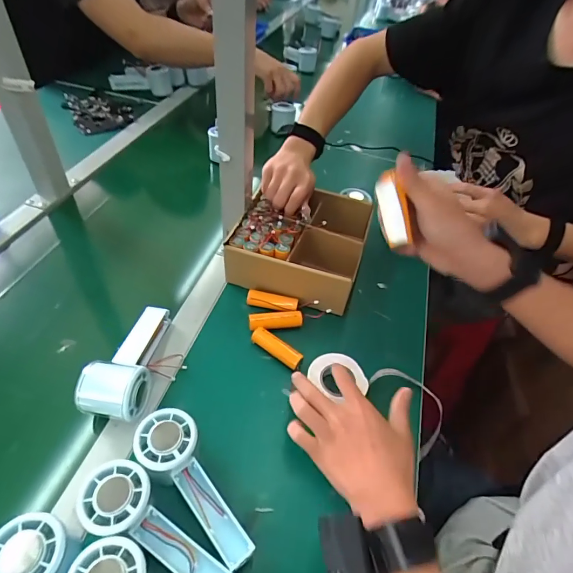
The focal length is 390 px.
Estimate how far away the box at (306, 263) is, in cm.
59.9
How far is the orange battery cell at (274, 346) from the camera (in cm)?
48.9
